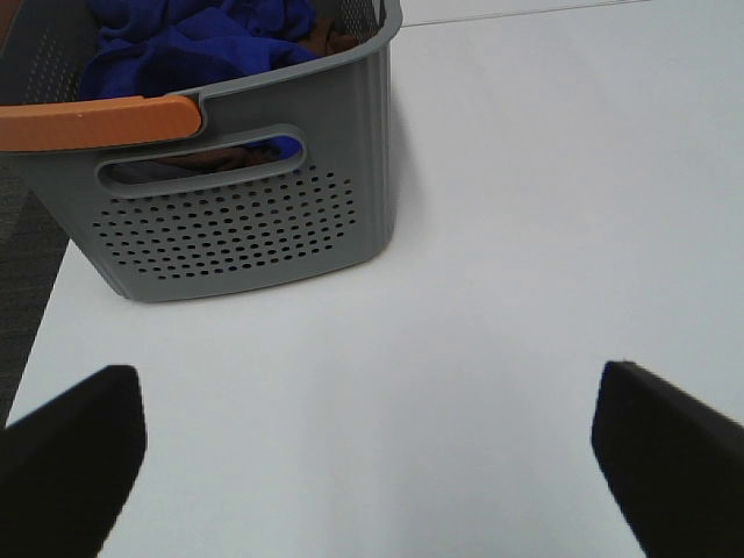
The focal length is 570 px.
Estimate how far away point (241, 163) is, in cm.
47.2
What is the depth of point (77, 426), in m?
0.094
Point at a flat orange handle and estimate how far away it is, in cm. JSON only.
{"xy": [99, 122], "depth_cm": 29.8}
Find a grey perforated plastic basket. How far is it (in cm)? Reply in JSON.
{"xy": [234, 222], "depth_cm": 38.5}
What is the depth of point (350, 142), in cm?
35.9
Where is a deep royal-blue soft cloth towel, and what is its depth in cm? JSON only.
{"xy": [199, 40], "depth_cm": 53.8}
